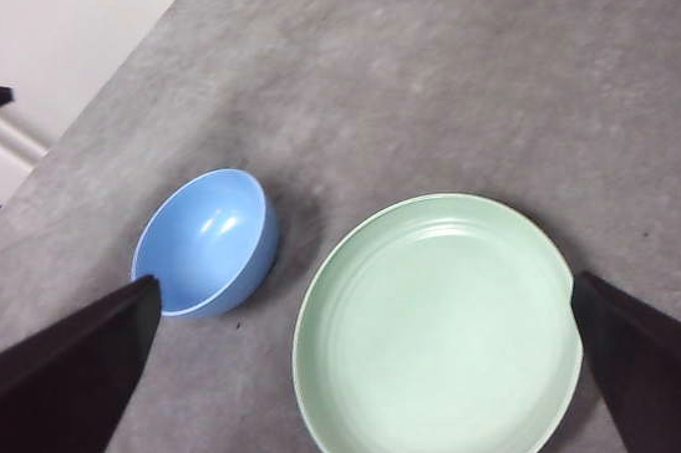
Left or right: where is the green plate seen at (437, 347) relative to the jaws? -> Right.
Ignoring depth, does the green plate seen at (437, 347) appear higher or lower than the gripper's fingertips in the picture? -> The green plate seen at (437, 347) is lower in the picture.
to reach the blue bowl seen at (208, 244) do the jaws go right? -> no
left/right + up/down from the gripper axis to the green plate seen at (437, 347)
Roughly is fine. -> Go 5 centimeters right and 18 centimeters down.
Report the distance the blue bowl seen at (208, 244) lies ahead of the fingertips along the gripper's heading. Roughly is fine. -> Around 35 centimeters to go.
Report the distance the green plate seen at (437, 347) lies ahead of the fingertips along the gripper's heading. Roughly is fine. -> 20 centimeters more.
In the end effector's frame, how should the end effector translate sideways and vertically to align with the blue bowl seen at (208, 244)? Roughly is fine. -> Shift 15 centimeters left and 19 centimeters down.
